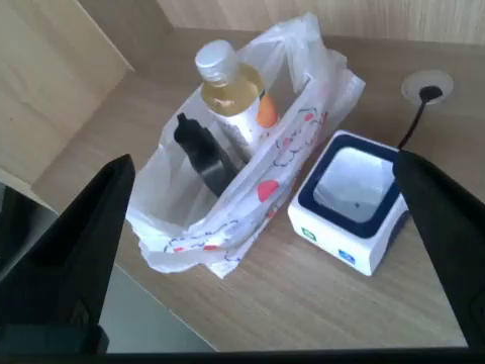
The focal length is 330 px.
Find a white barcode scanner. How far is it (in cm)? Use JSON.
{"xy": [352, 202], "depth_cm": 30.8}
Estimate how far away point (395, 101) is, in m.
0.425
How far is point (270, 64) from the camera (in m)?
0.468
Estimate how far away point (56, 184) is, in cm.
61.6
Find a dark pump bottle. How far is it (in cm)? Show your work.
Pixel: (206, 157)
Opposite edges: (189, 162), (217, 142)
Apparent size = √((217 − 189)² + (162 − 142)²) = 34 px
Real size ≈ 3.7 cm
Depth = focal length × real size / apparent size = 330 × 3.7 / 34 = 35.9 cm
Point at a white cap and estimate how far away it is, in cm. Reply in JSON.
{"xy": [216, 61], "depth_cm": 31.7}
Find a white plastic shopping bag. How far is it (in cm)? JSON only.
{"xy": [247, 192], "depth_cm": 34.6}
